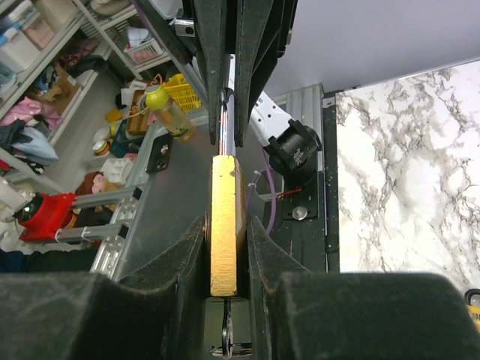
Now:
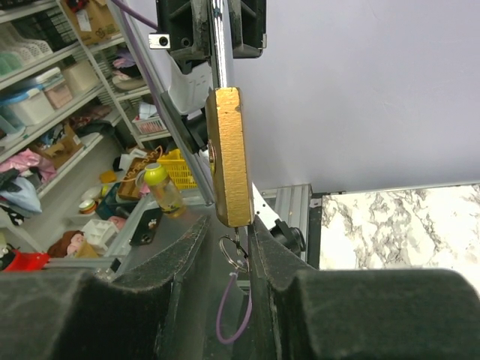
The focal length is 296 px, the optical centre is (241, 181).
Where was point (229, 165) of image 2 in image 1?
moved
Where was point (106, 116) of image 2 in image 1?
[96, 50]
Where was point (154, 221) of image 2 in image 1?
[166, 147]
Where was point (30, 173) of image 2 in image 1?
[36, 122]
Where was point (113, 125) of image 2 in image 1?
[105, 59]
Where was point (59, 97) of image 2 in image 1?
[40, 35]
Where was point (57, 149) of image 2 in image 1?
[55, 93]
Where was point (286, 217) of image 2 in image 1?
[298, 121]
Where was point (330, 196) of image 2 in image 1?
[343, 92]
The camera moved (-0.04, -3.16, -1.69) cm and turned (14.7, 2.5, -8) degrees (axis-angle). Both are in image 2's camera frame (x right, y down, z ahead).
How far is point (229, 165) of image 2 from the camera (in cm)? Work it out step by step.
In image 1: it moved, so can't triangulate
Depth by eye ≈ 10.6 cm
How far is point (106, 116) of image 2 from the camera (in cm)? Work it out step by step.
In image 1: (96, 50)
Lens distortion: small
Corrected for the turn = (96, 50) rotated by (-14.7, -2.5, 8) degrees = (106, 113)
Shift in y = 113 - 116 = -3 px, too small to triangulate
Depth by eye ≈ 256.5 cm
